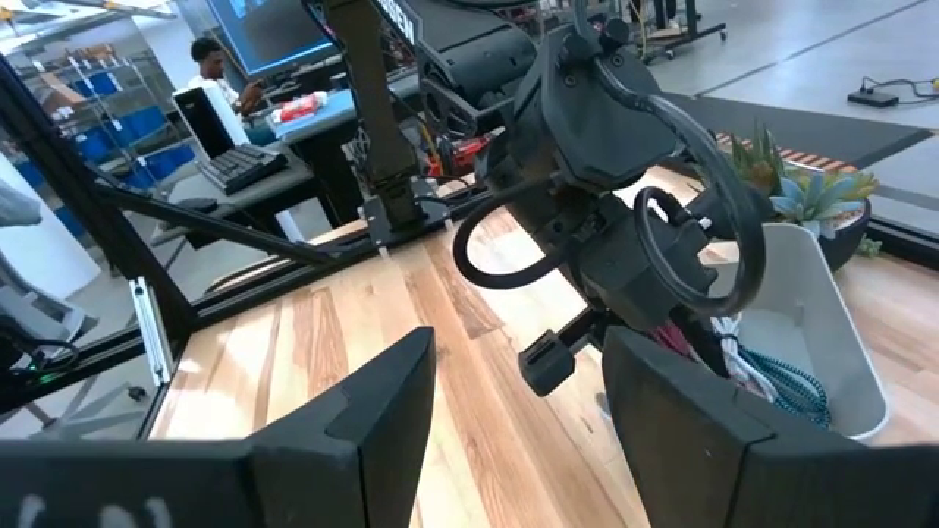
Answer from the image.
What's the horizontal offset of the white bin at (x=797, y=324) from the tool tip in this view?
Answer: 23.8 cm to the right
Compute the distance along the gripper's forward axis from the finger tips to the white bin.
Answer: approx. 23.0 cm
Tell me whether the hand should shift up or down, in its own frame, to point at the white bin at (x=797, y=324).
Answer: down
